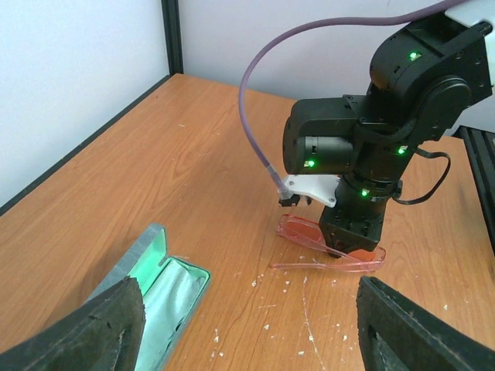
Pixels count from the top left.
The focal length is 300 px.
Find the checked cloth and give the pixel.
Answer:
Not in frame.
Give a pixel on the red-pink sunglasses, and its distance along the optical axis in cm.
Answer:
column 361, row 267, 40.9 centimeters
